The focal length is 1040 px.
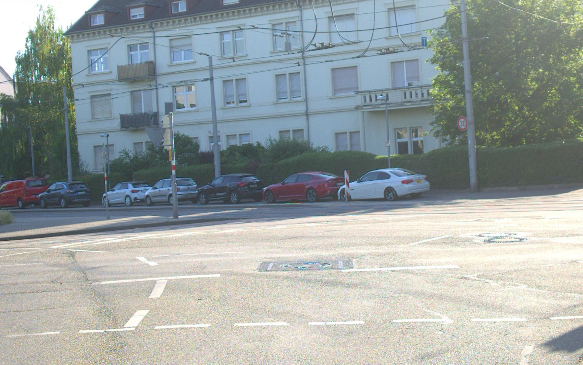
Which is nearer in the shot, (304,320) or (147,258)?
(304,320)

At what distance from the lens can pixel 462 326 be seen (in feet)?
30.2

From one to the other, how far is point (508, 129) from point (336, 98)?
22.8m

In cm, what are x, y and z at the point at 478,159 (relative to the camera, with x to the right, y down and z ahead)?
(819, -85, 4516)

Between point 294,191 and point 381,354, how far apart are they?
42047mm

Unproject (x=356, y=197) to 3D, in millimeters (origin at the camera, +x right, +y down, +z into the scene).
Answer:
(2641, 728, 40793)

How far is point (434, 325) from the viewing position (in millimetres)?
9226

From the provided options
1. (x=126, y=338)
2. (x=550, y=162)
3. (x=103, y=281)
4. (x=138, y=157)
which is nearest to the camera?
(x=126, y=338)

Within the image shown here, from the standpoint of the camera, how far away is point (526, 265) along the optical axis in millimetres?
13500

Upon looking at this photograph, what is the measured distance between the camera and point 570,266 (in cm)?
1333

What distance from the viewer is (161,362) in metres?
7.92

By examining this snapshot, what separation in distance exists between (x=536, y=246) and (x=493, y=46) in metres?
33.1

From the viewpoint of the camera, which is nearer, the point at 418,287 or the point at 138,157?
the point at 418,287

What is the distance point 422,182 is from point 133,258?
95.9ft

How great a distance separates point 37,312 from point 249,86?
6420 cm

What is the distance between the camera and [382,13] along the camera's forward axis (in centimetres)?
6896

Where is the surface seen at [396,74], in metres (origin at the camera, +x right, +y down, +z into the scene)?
(7.04, -6.79, 68.72)

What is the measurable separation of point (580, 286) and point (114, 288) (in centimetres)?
543

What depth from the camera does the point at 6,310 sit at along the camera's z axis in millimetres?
11322

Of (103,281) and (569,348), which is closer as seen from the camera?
(569,348)

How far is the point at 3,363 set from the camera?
8215mm

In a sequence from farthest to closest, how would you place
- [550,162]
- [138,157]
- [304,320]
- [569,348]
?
[138,157] → [550,162] → [304,320] → [569,348]

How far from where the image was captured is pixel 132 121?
78.7 meters
